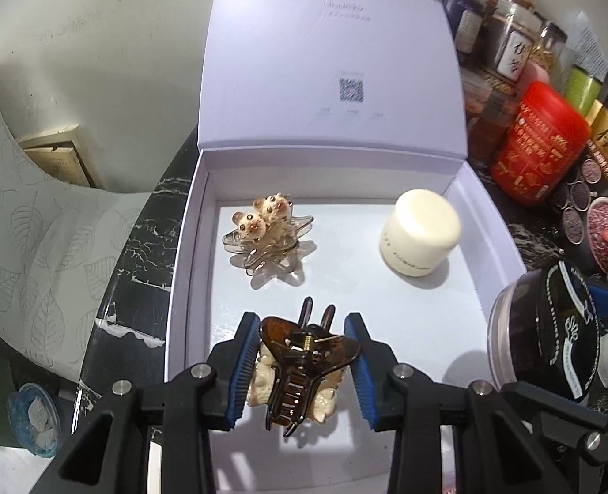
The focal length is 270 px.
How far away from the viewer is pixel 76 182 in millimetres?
573

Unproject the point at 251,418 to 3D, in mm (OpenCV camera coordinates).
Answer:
(-32, 103, 137)

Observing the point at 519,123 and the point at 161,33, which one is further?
the point at 161,33

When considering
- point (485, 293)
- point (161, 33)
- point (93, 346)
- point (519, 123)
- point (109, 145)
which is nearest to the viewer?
point (93, 346)

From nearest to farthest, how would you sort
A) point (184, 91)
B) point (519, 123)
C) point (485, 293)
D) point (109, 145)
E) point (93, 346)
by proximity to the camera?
1. point (93, 346)
2. point (485, 293)
3. point (519, 123)
4. point (184, 91)
5. point (109, 145)

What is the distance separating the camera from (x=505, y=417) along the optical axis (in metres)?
0.05

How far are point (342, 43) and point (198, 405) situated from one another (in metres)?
0.24

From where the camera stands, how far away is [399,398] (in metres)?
0.07

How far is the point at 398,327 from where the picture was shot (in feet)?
0.58

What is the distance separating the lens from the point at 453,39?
0.639ft

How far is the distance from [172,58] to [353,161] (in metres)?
0.40

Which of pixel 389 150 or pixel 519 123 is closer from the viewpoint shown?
pixel 389 150

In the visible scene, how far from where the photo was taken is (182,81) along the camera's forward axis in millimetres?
388

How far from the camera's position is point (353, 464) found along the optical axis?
0.406 ft

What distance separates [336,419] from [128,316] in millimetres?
160

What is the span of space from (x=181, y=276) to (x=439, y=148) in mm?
215

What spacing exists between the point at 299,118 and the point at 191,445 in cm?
19.4

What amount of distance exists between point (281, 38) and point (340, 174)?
124mm

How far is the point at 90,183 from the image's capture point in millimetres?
602

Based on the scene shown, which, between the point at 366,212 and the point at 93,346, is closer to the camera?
the point at 93,346

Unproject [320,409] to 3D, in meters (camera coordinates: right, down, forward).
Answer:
(0.007, 0.066, 0.095)

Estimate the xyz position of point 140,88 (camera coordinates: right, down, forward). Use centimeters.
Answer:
(-32.1, -31.0, 39.3)

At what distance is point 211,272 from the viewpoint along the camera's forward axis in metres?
0.19
